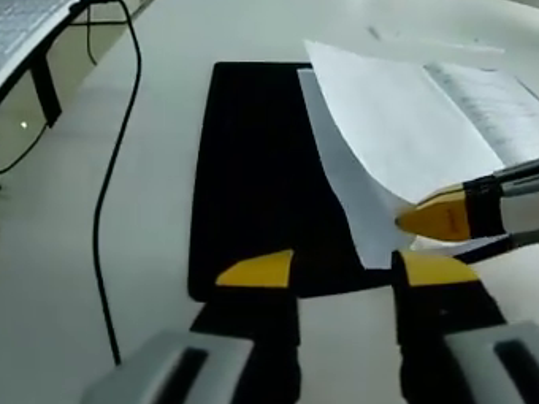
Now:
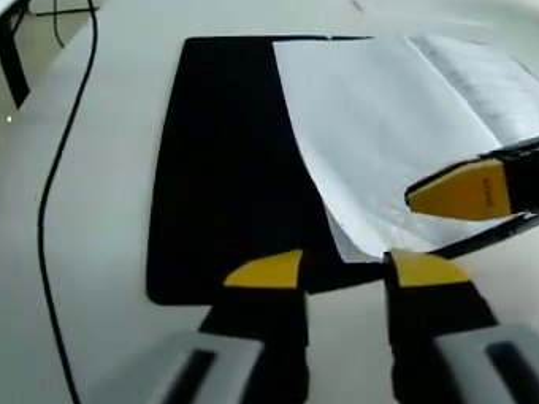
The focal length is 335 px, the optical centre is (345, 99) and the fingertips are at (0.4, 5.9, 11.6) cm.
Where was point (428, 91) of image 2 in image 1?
[442, 115]
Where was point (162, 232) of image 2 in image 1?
[203, 238]
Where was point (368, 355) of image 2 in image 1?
[380, 350]
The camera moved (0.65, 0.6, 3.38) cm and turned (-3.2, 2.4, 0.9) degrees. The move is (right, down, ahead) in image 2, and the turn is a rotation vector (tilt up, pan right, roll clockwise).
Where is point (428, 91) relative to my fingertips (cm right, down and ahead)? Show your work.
Same point in image 1: (442, 115)
Lens distortion: small
Without the rotation = (442, 115) rotated by (3.2, -2.4, -0.9) degrees = (427, 95)
Parallax in y = 95 − 91 = 4 px, too small to triangulate
Depth by eye ≈ 35.0 cm
Right of the camera ≈ 8.9 cm
Down from the camera ≈ -0.9 cm
From the fingertips = (right, down, depth) − fingertips = (8.9, -0.9, 35.0) − (0.4, 5.9, 11.6) = (8.5, -6.8, 23.4) cm
Is that point where the fingertips would close? no
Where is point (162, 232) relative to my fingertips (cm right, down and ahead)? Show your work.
Same point in image 1: (203, 238)
Lens distortion: too large to triangulate
Depth by eye ≈ 17.7 cm
Right of the camera ≈ -11.6 cm
Down from the camera ≈ 8.4 cm
From the fingertips = (right, down, depth) − fingertips = (-11.6, 8.4, 17.7) − (0.4, 5.9, 11.6) = (-12.0, 2.5, 6.1) cm
Is that point where the fingertips would close? no
